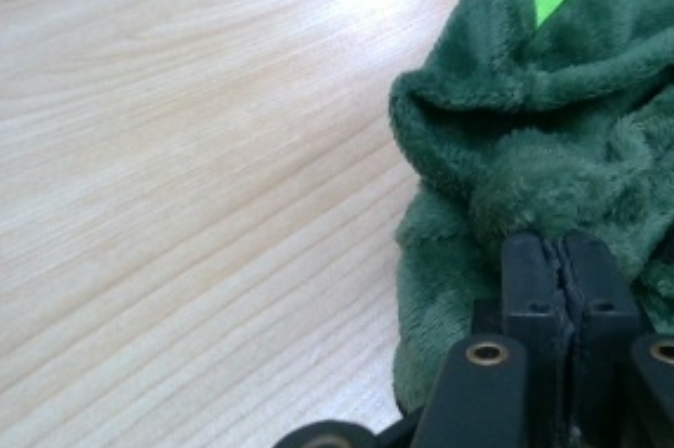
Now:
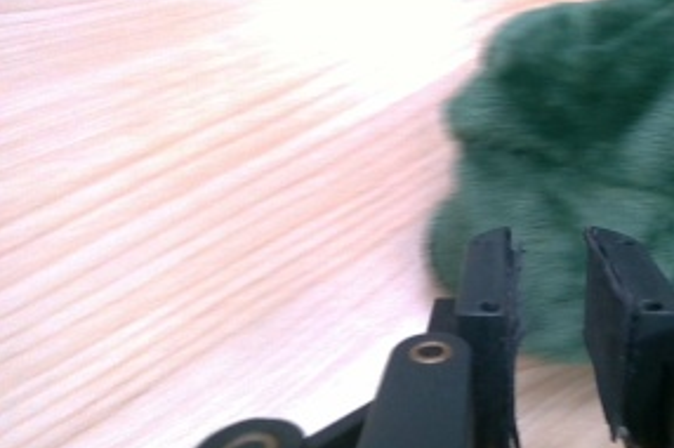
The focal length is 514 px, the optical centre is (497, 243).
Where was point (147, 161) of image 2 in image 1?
[117, 289]
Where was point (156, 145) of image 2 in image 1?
[126, 269]
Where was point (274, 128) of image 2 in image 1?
[248, 240]
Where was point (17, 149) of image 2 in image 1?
out of view
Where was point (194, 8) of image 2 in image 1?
[158, 106]
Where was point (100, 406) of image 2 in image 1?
out of view
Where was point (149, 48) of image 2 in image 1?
[114, 157]
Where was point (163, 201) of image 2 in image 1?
[136, 334]
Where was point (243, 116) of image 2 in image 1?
[215, 229]
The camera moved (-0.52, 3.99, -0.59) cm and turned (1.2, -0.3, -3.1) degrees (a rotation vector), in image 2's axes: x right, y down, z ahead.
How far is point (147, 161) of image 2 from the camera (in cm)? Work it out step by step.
Same point in image 1: (117, 289)
Lens distortion: small
Without the rotation = (117, 289) rotated by (-1.2, 0.3, 3.1) degrees = (118, 279)
Parallax in y = 279 - 161 = 118 px
Pixels from centre = 279 - 243 = 36 px
Depth = (focal length × move down - pixels from centre × move ahead) / parallax = (514 × 3.99 - 36 × (-0.59)) / 118 = (2050.86 - (-21.24)) / 118 = 2072.1 / 118 = 17.6 cm
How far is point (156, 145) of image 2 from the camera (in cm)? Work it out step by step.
Same point in image 1: (126, 269)
Lens distortion: small
Without the rotation = (126, 269) rotated by (-1.2, 0.3, 3.1) degrees = (129, 260)
Parallax in y = 260 - 145 = 115 px
Pixels from centre = 260 - 243 = 17 px
Depth = (focal length × move down - pixels from centre × move ahead) / parallax = (514 × 3.99 - 17 × (-0.59)) / 115 = (2050.86 - (-10.03)) / 115 = 2060.89 / 115 = 17.9 cm
